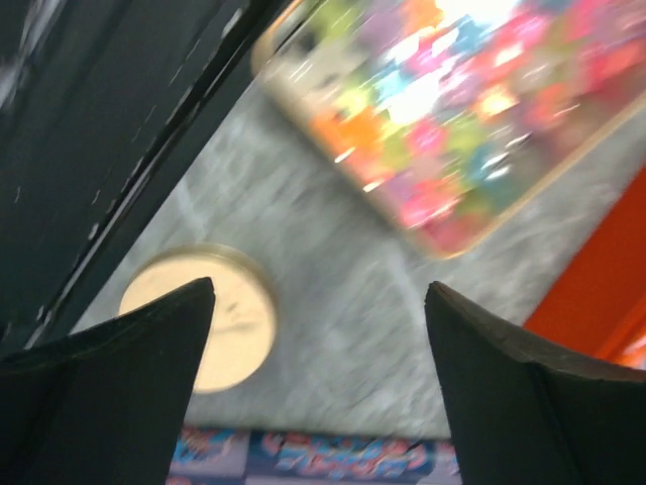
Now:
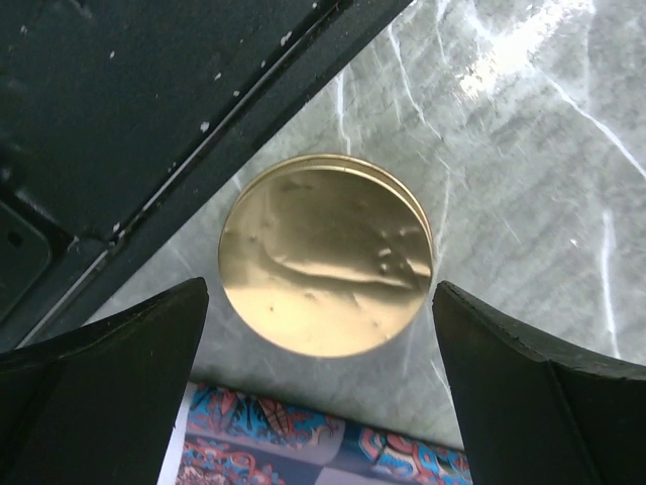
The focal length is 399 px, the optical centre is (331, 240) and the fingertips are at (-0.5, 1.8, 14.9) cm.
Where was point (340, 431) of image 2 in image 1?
[246, 439]
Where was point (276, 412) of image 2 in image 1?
[192, 434]
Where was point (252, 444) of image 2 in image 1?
[179, 467]
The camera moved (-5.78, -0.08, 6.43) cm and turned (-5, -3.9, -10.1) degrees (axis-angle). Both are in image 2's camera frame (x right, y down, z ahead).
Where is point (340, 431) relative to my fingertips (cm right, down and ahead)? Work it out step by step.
Same point in image 1: (246, 439)
Lens distortion: small
With the camera's turn undone = (246, 439) rotated by (5, 3.9, 10.1) degrees = (248, 380)
Shift in x = 248 - 340 = -92 px
Pixels from centre = 248 - 331 = -83 px
Depth = (focal length · move right - pixels from centre · move ahead) / shift = (399 · (-5.78) - (-83) · 6.43) / (-92) = (-2306.22 - (-533.69)) / (-92) = -1772.53 / (-92) = 19.3 cm
Right of the camera = (x - centre x) · depth / focal length = (340 - 331) · 19.3 / 399 = 0.4 cm
Down from the camera = (y - centre y) · depth / focal length = (431 - 240) · 19.3 / 399 = 9.2 cm
Offset = (right, down, depth) - fingertips = (0.4, 9.2, 19.3) - (-0.5, 1.8, 14.9) = (0.9, 7.4, 4.4) cm
Is that point where the fingertips would close? no
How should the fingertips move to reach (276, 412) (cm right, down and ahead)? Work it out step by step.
Same point in image 1: (192, 434)
Lens distortion: small
With the camera's turn undone = (192, 434) rotated by (5, 3.9, 10.1) degrees = (199, 366)
Shift in x = 199 - 276 = -77 px
Pixels from centre = 199 - 331 = -132 px
Depth = (focal length · move right - pixels from centre · move ahead) / shift = (399 · (-5.78) - (-132) · 6.43) / (-77) = (-2306.22 - (-848.76)) / (-77) = -1457.46 / (-77) = 18.9 cm
Right of the camera = (x - centre x) · depth / focal length = (276 - 331) · 18.9 / 399 = -2.6 cm
Down from the camera = (y - centre y) · depth / focal length = (412 - 240) · 18.9 / 399 = 8.1 cm
Offset = (right, down, depth) - fingertips = (-2.6, 8.1, 18.9) - (-0.5, 1.8, 14.9) = (-2.1, 6.3, 4.0) cm
Is that point where the fingertips would close? no
